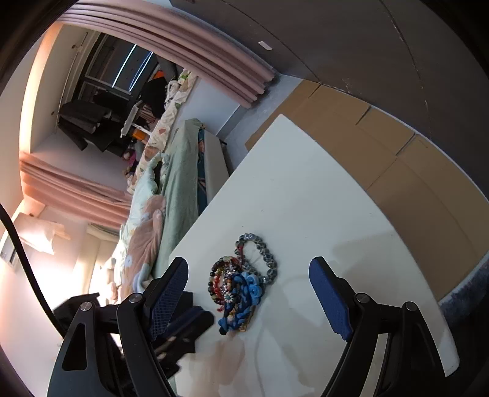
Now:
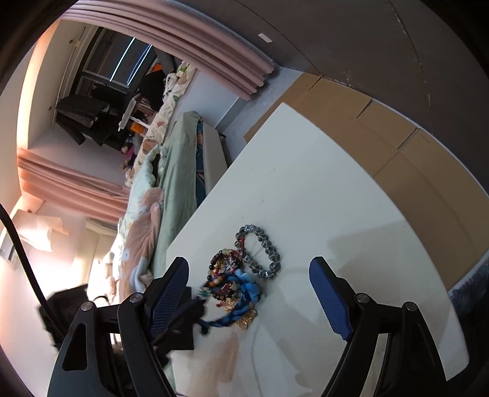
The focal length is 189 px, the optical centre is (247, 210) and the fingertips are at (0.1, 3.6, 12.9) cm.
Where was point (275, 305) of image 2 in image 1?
[274, 309]
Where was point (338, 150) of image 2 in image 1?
[333, 161]
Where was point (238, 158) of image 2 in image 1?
[238, 168]
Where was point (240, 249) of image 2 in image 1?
[240, 257]
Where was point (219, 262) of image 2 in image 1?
[220, 269]
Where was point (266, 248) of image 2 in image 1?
[264, 255]
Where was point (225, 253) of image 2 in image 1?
[226, 260]
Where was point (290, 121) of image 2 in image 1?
[288, 132]
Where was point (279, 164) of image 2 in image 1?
[278, 174]
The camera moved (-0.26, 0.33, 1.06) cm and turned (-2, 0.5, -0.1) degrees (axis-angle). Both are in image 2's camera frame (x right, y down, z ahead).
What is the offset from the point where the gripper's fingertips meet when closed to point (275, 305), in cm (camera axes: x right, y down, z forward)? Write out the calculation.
Match in image 1: (274, 309)
Lens distortion: too large to triangulate
Depth ≈ 16.0 cm
Right of the camera ≈ 2.6 cm
Down from the camera ≈ 8.9 cm
Offset = (right, down, depth) - fingertips = (2.6, 8.9, 16.0) - (0.1, 3.6, 12.9) = (2.5, 5.3, 3.1) cm
If I closed now, would that point be between the fingertips? no
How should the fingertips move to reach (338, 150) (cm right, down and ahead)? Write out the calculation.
Match in image 1: (333, 161)
Lens distortion: too large to triangulate
Depth ≈ 15.5 cm
Right of the camera ≈ 8.4 cm
Down from the camera ≈ -5.6 cm
Offset = (right, down, depth) - fingertips = (8.4, -5.6, 15.5) - (0.1, 3.6, 12.9) = (8.3, -9.2, 2.6) cm
If I closed now, would that point be between the fingertips? no
